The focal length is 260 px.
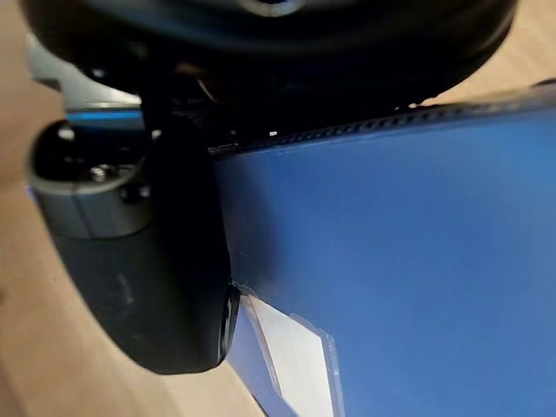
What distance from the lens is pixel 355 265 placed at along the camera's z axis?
0.068 m

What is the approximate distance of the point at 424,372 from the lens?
6.8 centimetres

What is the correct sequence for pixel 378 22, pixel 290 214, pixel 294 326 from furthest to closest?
1. pixel 294 326
2. pixel 290 214
3. pixel 378 22

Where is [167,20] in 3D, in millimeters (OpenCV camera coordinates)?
(-18, -30, 41)

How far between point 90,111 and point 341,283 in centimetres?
7.1

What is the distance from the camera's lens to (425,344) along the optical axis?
64 millimetres

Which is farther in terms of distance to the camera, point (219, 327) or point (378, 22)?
point (219, 327)

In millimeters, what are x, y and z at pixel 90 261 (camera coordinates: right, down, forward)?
(-39, 11, 54)

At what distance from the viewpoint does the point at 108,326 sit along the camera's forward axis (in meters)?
0.063

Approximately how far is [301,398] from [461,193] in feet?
0.400

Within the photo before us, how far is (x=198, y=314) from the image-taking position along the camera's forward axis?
0.230 ft

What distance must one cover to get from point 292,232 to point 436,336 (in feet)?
0.138

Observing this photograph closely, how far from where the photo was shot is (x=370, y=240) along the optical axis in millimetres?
62

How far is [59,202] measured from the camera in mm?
46

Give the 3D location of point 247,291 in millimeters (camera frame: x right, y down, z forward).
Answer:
(-14, 32, 105)

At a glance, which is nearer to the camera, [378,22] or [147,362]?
[378,22]

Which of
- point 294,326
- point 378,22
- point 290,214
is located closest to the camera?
point 378,22

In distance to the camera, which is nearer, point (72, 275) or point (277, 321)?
point (72, 275)

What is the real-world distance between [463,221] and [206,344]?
7.0cm

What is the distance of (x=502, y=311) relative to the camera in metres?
0.048

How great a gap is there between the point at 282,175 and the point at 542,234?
0.048 meters

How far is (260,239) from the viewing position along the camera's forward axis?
8.2 cm

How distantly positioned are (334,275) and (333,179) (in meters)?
0.029
